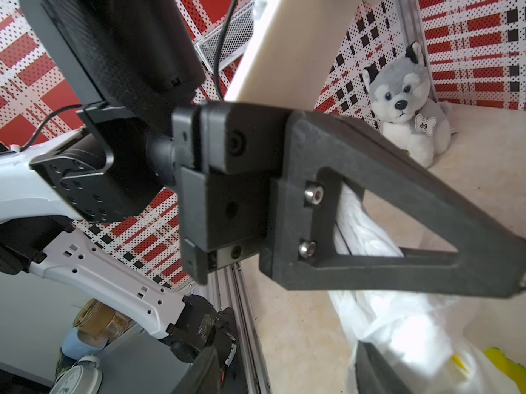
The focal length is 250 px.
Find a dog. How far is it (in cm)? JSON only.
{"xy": [415, 122], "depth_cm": 52.1}
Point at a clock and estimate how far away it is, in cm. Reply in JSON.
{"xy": [75, 389], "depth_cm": 61.4}
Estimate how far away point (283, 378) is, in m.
0.418
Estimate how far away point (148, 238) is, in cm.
68.4
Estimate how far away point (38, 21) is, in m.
0.121
